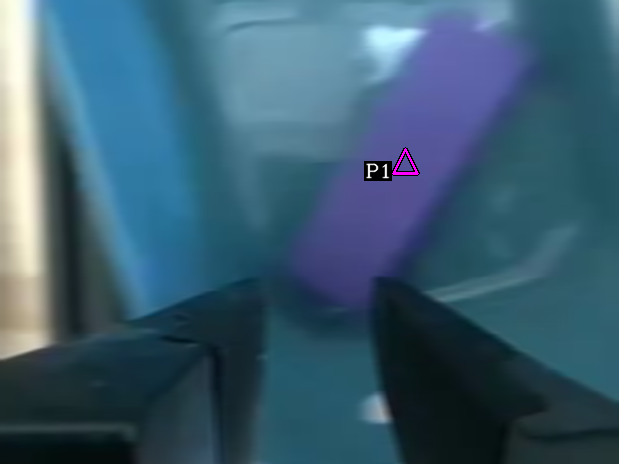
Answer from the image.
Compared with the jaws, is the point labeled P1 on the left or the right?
Right.
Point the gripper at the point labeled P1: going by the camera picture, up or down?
Up.
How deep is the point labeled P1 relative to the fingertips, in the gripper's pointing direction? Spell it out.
Forty-one millimetres.
